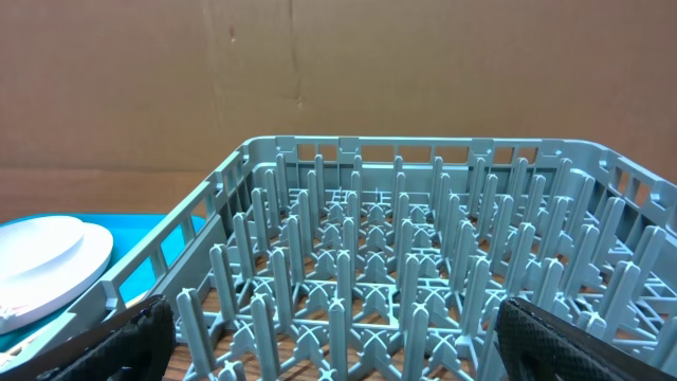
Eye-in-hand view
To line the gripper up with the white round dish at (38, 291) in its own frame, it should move 0.284 m left and 0.152 m down.
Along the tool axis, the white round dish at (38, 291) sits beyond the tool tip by 0.180 m.
